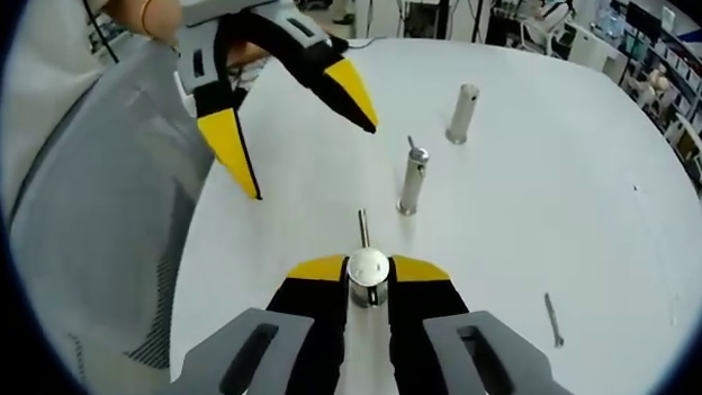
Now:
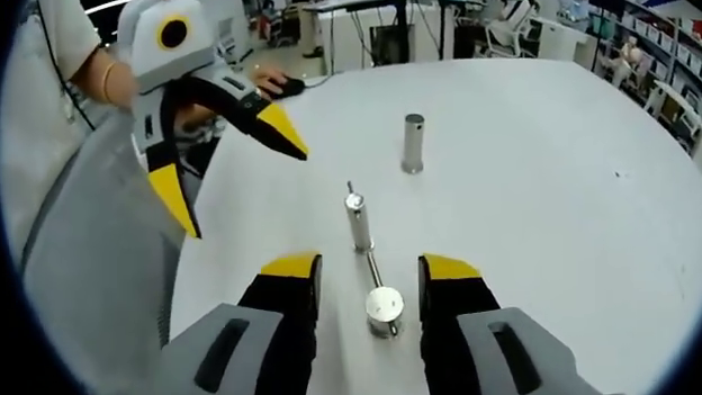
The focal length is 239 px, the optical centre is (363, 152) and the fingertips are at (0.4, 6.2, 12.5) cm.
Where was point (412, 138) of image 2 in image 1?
[464, 108]
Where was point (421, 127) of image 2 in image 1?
[475, 99]
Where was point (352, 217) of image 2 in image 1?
[413, 173]
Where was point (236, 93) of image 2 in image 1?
[303, 40]
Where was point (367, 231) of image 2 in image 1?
[418, 191]
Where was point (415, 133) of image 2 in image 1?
[468, 103]
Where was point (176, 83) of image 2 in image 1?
[231, 19]
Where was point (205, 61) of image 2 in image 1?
out of view
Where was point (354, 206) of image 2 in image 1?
[418, 161]
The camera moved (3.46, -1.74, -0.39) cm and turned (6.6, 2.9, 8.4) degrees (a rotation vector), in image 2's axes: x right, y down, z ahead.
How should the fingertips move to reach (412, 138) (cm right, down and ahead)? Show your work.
Match in image 1: (464, 108)
Lens distortion: too large to triangulate
Depth ~ 23.4 cm
Right of the camera ~ 5.0 cm
Down from the camera ~ -1.4 cm
From the fingertips = (right, down, depth) - fingertips = (5.0, -1.4, 23.4) - (0.4, 6.2, 12.5) = (4.6, -7.6, 10.9) cm
Would closing now pinch that exact spot? no
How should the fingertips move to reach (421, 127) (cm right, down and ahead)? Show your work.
Match in image 1: (475, 99)
Lens distortion: too large to triangulate
Depth ~ 22.7 cm
Right of the camera ~ 5.7 cm
Down from the camera ~ -2.4 cm
From the fingertips = (right, down, depth) - fingertips = (5.7, -2.4, 22.7) - (0.4, 6.2, 12.5) = (5.3, -8.6, 10.2) cm
Would closing now pinch that exact spot? no
